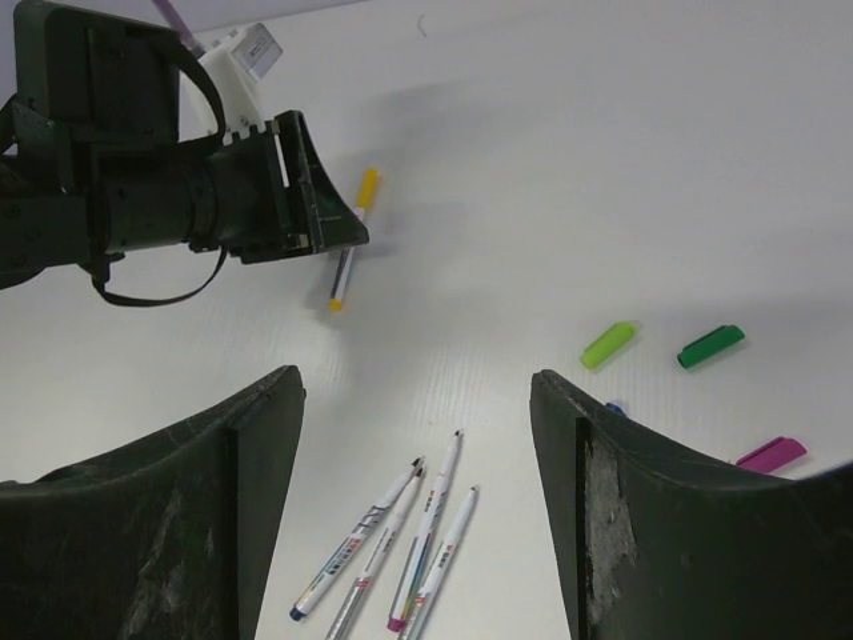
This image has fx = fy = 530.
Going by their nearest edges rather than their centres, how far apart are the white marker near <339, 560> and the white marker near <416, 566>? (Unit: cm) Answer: Around 1.4 cm
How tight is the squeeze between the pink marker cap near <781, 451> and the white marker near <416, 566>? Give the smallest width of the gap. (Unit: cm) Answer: Around 16.8 cm
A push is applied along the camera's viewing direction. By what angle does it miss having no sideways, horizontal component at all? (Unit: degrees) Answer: Around 30 degrees
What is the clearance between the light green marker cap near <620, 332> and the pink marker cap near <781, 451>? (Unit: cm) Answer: Around 9.7 cm
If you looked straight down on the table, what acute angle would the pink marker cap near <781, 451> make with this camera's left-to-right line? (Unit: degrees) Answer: Around 24 degrees
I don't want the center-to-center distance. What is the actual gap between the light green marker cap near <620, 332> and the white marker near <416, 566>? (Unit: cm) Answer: Around 9.6 cm
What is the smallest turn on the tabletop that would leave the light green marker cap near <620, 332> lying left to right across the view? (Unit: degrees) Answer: Around 37 degrees
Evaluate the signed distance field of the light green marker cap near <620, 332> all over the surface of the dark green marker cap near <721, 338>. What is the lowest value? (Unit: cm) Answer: Around 3.1 cm
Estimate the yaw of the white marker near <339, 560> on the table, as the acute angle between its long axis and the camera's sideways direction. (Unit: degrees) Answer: Around 49 degrees
